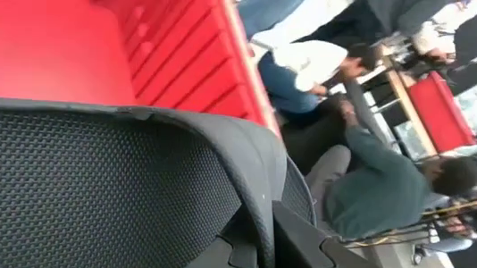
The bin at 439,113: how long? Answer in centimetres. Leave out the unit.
51
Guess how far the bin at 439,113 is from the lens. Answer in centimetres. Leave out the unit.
184
